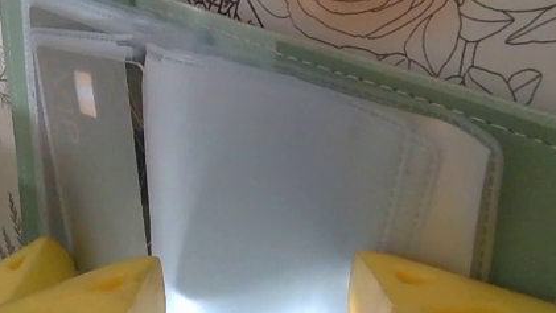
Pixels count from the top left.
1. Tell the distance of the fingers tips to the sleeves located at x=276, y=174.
About 2cm straight-line.
